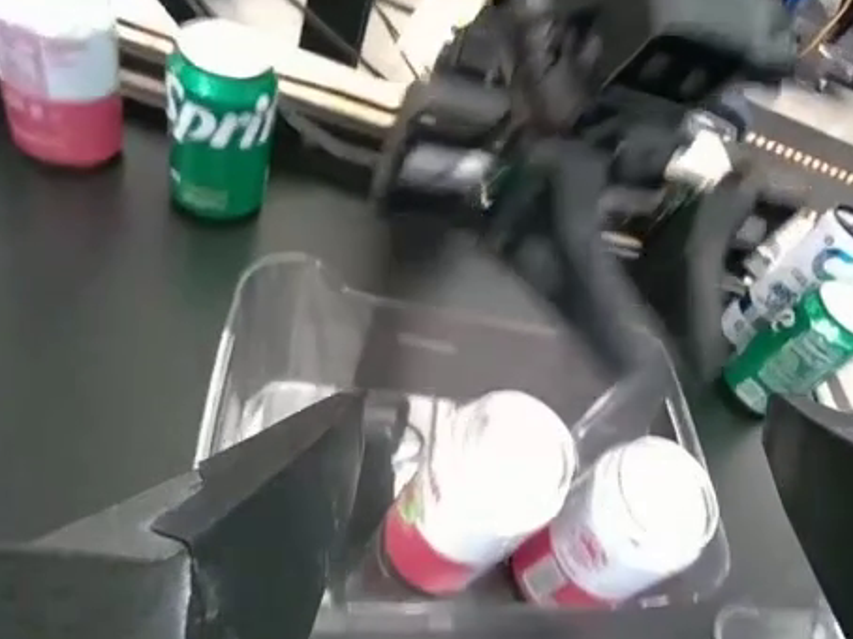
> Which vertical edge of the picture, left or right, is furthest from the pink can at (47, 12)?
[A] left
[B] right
[B] right
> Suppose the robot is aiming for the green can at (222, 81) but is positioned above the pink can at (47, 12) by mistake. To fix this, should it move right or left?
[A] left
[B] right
[B] right
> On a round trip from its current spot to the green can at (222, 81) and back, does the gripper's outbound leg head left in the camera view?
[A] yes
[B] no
[A] yes
